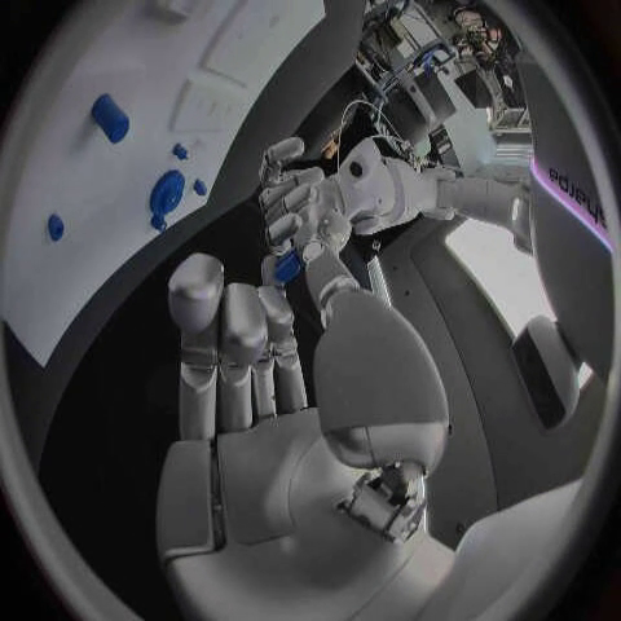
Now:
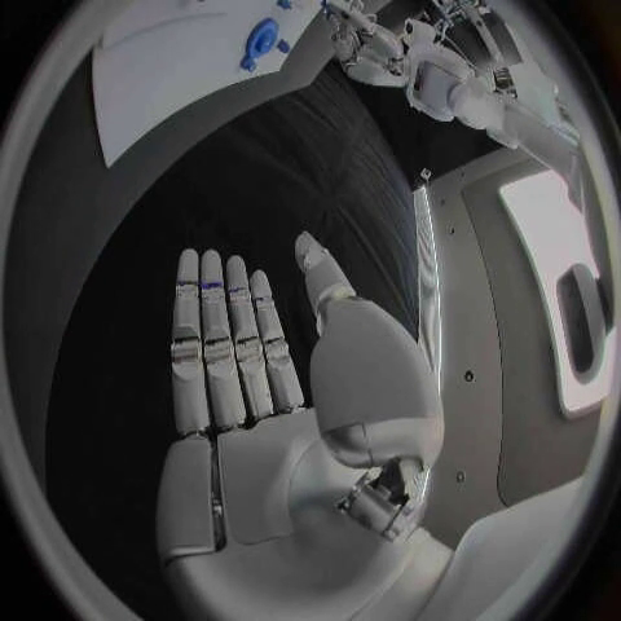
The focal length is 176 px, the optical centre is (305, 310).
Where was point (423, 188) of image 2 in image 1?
[375, 259]
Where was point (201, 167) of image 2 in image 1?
[149, 285]
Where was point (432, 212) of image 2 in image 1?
[386, 280]
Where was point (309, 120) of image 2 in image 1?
[260, 220]
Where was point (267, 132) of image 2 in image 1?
[216, 240]
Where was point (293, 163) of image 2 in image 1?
[242, 270]
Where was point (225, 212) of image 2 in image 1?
[173, 335]
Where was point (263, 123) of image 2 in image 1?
[213, 230]
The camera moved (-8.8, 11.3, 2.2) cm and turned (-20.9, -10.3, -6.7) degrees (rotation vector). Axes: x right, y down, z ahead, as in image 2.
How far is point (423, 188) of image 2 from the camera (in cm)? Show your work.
In image 1: (375, 259)
Lens distortion: too large to triangulate
Depth by eye: about 271.3 cm
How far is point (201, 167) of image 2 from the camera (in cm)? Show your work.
In image 1: (149, 285)
Lens distortion: too large to triangulate
Depth by eye: about 56.9 cm
